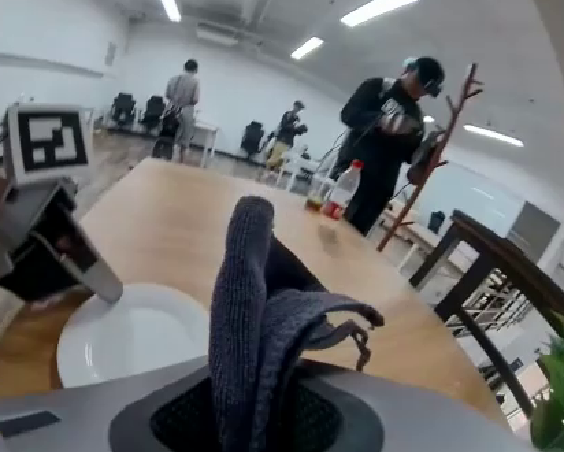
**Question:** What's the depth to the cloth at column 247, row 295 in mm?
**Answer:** 76

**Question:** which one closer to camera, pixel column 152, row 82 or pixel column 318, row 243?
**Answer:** pixel column 318, row 243

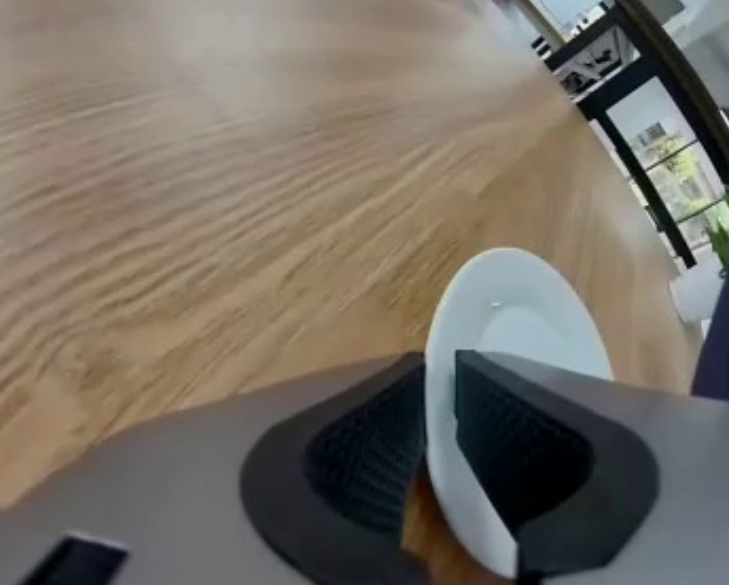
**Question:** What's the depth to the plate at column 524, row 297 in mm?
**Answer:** 154

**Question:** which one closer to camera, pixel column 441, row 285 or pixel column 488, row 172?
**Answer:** pixel column 441, row 285

